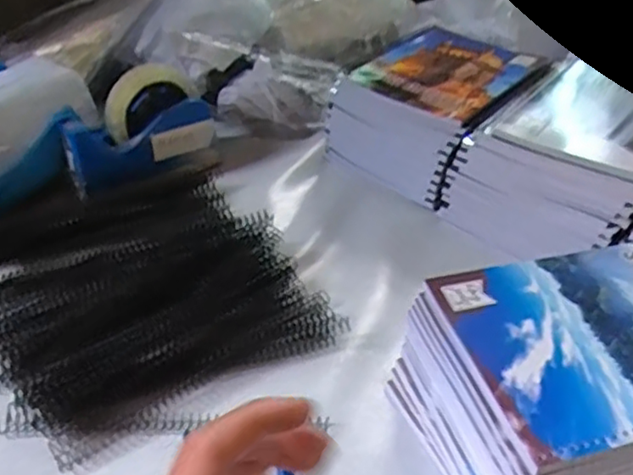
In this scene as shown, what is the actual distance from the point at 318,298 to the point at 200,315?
0.102 metres

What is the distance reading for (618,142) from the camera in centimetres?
52.9

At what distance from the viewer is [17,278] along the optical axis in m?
0.557

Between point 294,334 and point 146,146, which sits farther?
point 146,146

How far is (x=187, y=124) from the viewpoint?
2.250ft

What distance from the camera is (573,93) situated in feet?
1.953

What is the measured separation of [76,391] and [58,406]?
0.015 m

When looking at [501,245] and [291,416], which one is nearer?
[291,416]

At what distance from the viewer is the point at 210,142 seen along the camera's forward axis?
0.706 meters

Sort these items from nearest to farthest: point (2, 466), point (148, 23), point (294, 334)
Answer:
point (2, 466), point (294, 334), point (148, 23)

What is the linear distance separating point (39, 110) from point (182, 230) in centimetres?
20.8

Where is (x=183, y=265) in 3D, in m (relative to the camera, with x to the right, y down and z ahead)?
(-0.112, 0.024, 0.537)

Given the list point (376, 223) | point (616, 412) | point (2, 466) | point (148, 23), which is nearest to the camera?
point (616, 412)

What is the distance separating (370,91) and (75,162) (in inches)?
12.00

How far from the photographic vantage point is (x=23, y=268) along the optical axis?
0.564 metres

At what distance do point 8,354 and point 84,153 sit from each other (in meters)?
0.239

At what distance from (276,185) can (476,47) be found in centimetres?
28.0

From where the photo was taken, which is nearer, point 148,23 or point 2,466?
point 2,466

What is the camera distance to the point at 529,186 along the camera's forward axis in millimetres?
558

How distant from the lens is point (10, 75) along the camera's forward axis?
2.113 ft

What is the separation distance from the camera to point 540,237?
567 millimetres

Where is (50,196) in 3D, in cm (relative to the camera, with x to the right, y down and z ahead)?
(-26.0, -4.0, 62.1)

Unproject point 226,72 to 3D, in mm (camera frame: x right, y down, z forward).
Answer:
(-106, -193, 744)
